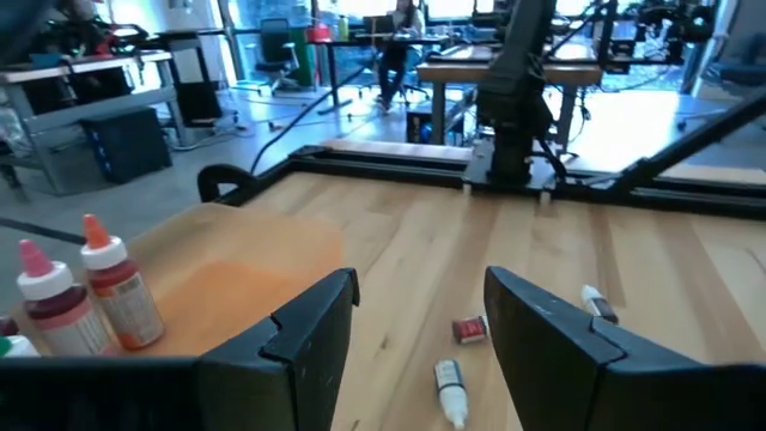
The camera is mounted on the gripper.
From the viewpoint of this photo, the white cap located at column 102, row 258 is 287 mm away.
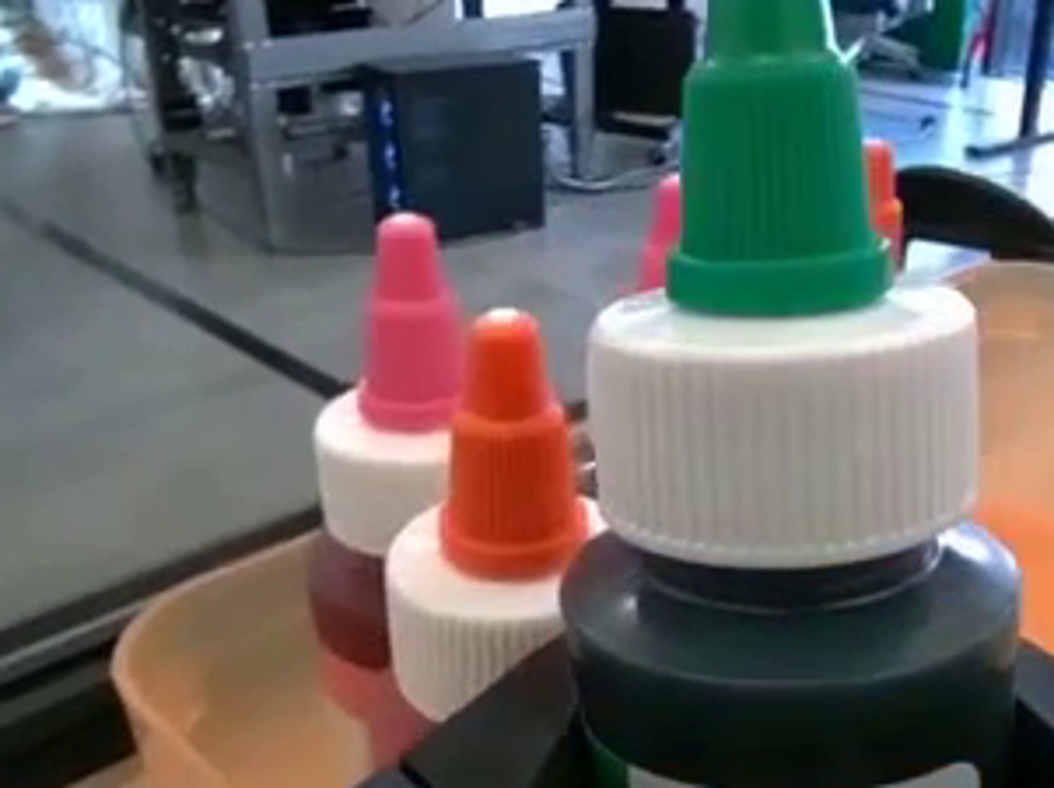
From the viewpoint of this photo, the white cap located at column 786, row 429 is 70 mm away.
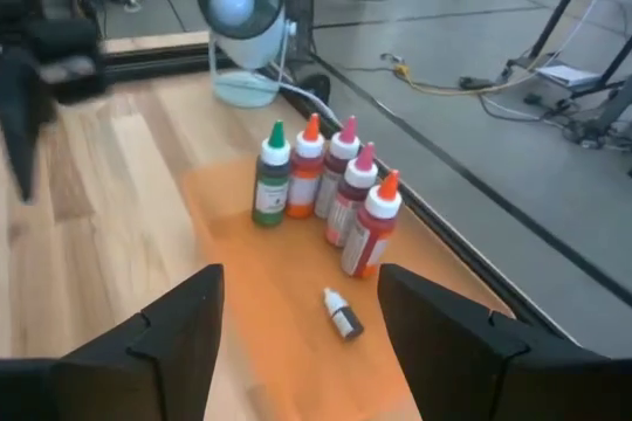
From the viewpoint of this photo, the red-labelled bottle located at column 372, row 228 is 323 mm away.
